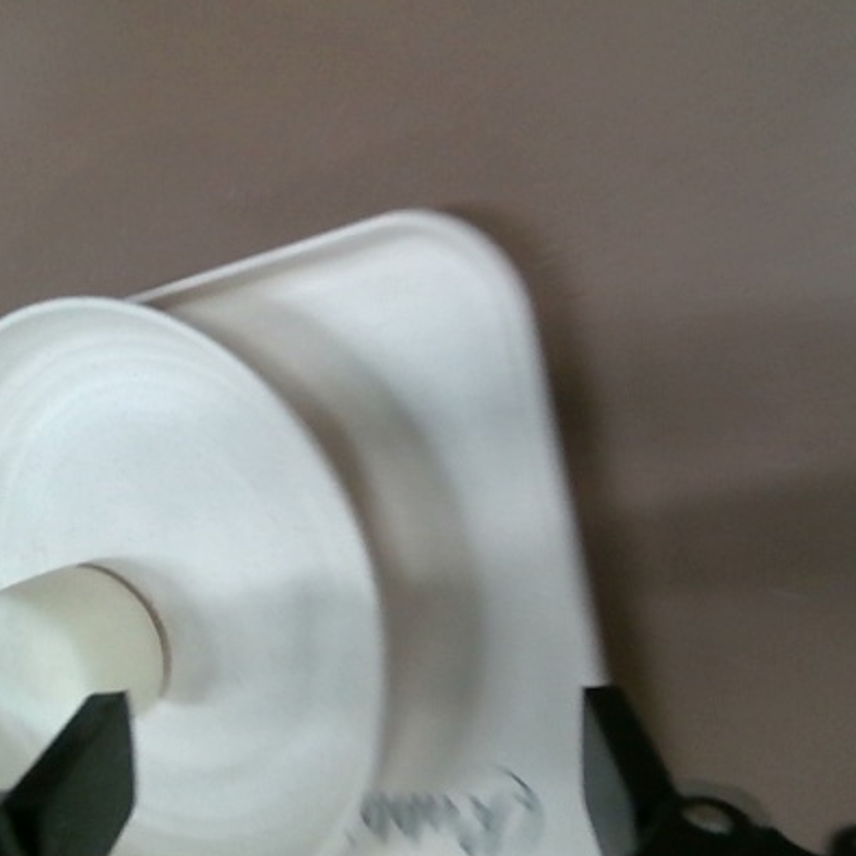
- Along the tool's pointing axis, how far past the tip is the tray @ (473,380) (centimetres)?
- It's 6.8 cm.
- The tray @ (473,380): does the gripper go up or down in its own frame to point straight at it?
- Shift up.
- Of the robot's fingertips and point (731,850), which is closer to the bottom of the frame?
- Point (731,850) is closer to the bottom edge than the robot's fingertips.
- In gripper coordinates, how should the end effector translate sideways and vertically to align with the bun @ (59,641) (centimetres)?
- You'd move 9.8 cm to the left and 2.5 cm down.
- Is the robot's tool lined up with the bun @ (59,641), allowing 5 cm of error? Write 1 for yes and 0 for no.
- 0
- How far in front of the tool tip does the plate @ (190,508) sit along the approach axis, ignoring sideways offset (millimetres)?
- The plate @ (190,508): 111 mm.
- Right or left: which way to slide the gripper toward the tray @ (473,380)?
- Looks like right.
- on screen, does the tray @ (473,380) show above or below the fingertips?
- In the camera image, the tray @ (473,380) is above the fingertips.
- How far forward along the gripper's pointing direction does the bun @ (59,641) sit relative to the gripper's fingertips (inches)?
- 3.8 in along the approach axis.
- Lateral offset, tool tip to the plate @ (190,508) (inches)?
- Maybe 2.4 in to the left.
